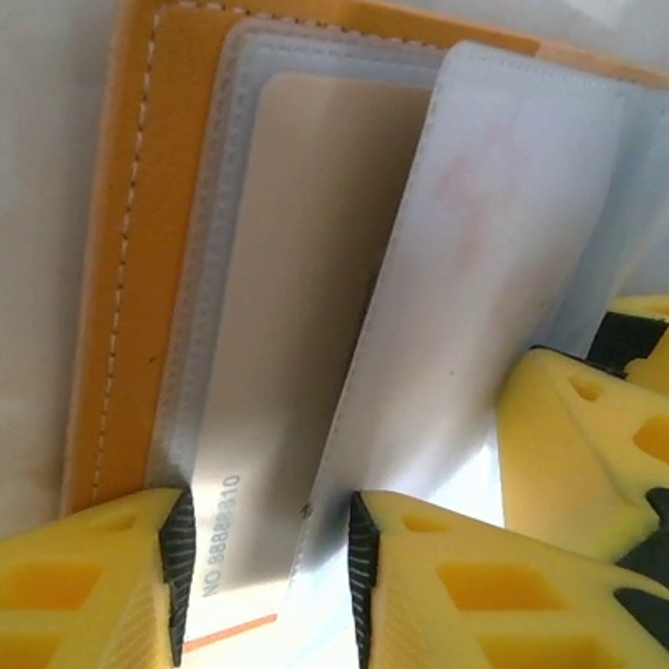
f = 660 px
wrist camera: gripper needs up or down to point at the gold card at [302, 292]? Return JSON. -> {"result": "up"}
Estimate the straight-line distance from the gripper tips to the card holder at [133, 261]. [metres] Return JSON. -> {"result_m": 0.045}
what's the forward distance to the gold card at [302, 292] from the fingertips along the gripper's axis
[metres] Return JSON. -> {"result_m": 0.008}
